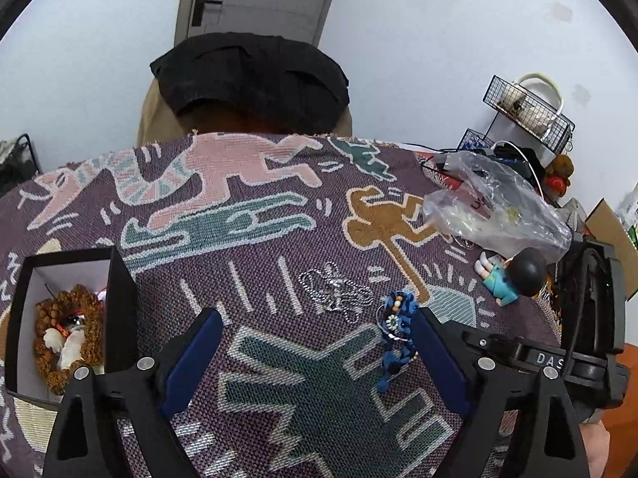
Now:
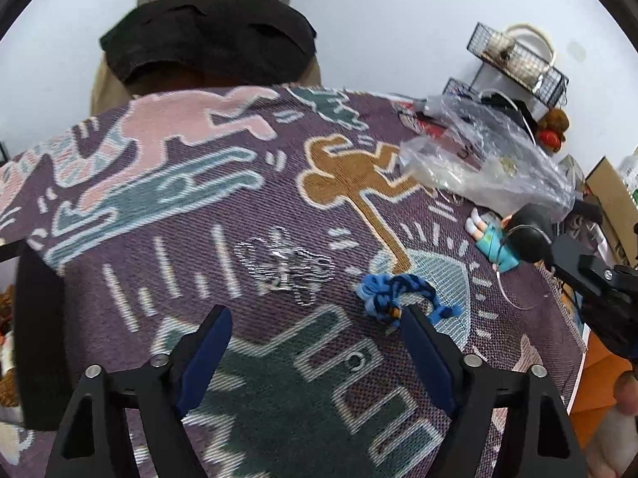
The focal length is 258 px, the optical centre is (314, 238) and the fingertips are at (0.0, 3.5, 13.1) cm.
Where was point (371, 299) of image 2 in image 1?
[401, 320]
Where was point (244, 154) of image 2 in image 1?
[298, 199]
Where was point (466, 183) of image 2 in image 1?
[477, 231]
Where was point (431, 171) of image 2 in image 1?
[448, 220]
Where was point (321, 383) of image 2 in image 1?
[362, 382]
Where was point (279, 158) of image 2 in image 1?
[326, 204]
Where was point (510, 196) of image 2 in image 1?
[513, 241]
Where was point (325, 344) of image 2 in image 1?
[365, 353]
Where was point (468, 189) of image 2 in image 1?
[478, 236]
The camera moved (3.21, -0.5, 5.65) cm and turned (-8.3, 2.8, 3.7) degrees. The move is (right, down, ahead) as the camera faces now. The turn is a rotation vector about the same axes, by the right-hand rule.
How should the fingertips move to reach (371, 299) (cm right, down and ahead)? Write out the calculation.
Same point in image 1: (401, 320)
Lens distortion: too large to triangulate
Depth by eye: about 17.3 cm
Right of the camera: about 4.0 cm
Down from the camera: about 4.3 cm
Offset = (right, down, depth) - fingertips = (4.0, 4.3, 17.3) - (0.0, 3.5, 13.1) = (4.0, 0.8, 4.2) cm
Between the fingers? no
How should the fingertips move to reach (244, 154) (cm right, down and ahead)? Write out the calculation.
Same point in image 1: (298, 199)
Lens distortion: too large to triangulate
Depth by eye: about 25.4 cm
Right of the camera: about -7.4 cm
Down from the camera: about -8.8 cm
Offset = (right, down, depth) - fingertips = (-7.4, -8.8, 25.4) - (0.0, 3.5, 13.1) = (-7.4, -12.3, 12.3) cm
Between the fingers? no
